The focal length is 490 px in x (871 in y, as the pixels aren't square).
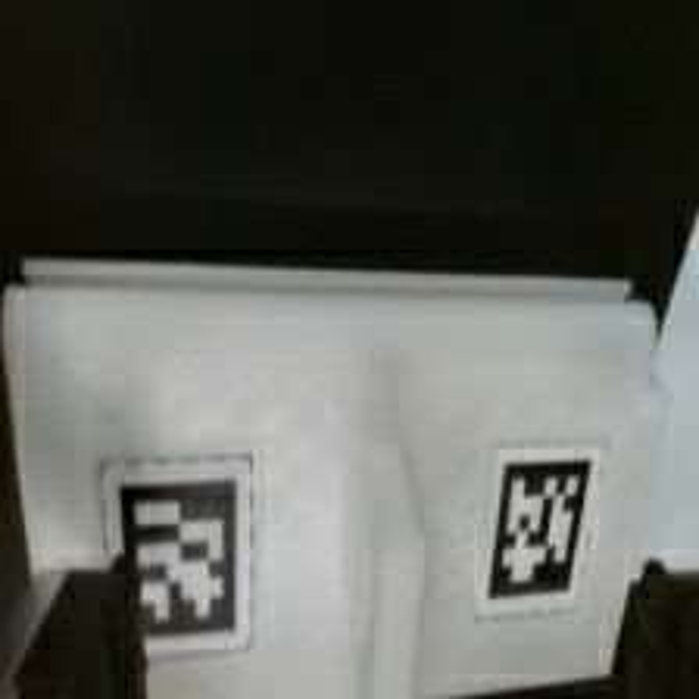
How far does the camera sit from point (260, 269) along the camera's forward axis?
0.307ft

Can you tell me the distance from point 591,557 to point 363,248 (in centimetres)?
7.0

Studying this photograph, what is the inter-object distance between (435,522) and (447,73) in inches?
2.01

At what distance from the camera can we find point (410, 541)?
3.18 inches

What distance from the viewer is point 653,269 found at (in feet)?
0.367

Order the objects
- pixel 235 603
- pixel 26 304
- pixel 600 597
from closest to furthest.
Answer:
1. pixel 26 304
2. pixel 235 603
3. pixel 600 597

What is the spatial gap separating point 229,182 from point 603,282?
8.1 centimetres

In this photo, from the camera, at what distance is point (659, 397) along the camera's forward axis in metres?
0.111

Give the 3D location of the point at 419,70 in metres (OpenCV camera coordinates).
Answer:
(0.012, -0.029, 0.092)

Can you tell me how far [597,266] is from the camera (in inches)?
4.29

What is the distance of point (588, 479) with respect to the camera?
4.40 inches

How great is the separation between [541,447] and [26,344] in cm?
9.7

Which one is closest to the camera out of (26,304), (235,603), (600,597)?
(26,304)

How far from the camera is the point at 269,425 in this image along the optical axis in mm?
89

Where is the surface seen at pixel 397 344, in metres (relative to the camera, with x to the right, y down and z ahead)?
(0.008, 0.000, 0.093)

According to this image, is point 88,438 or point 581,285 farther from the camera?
point 581,285

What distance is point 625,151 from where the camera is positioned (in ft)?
0.340

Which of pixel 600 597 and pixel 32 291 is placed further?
pixel 600 597

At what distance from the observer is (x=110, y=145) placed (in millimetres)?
85

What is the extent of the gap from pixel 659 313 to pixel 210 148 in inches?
4.00

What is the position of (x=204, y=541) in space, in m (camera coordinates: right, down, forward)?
(-0.028, 0.021, 0.092)

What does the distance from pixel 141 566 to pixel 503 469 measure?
0.073 m
